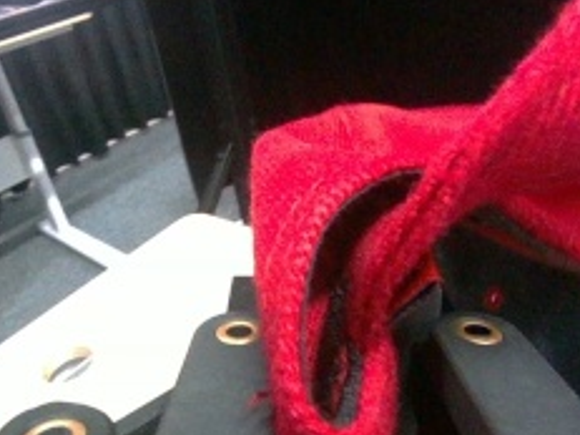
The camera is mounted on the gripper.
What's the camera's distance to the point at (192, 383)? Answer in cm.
6.7
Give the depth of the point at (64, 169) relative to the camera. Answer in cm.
235.0
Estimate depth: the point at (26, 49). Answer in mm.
2070
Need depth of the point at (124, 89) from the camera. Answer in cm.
247.5
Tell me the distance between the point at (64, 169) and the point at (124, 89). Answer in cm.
45.7
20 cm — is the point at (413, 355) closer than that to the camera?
yes
